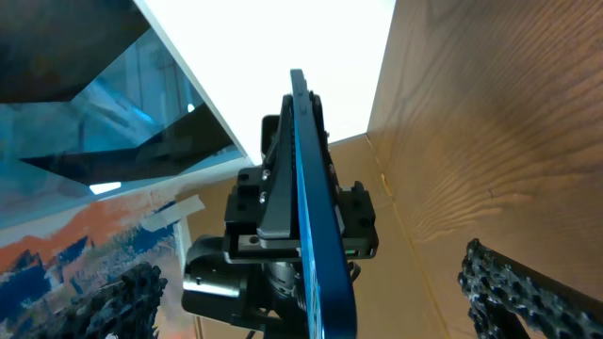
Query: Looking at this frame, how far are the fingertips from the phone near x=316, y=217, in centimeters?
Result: 2.2 cm away.
